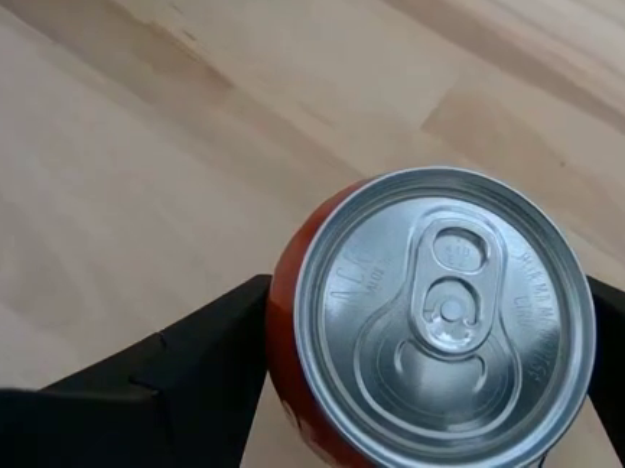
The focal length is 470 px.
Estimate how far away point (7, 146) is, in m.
0.212
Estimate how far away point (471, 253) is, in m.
0.085
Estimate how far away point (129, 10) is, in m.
0.293
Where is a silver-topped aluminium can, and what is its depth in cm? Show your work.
Location: (446, 322)
Edge pixels: (293, 317), (593, 317)
Apparent size = 593 - 293 = 300 px
Physical size ~ 5.3 cm
Depth = focal length * physical size / apparent size = 470 * 5.3 / 300 = 8.3 cm
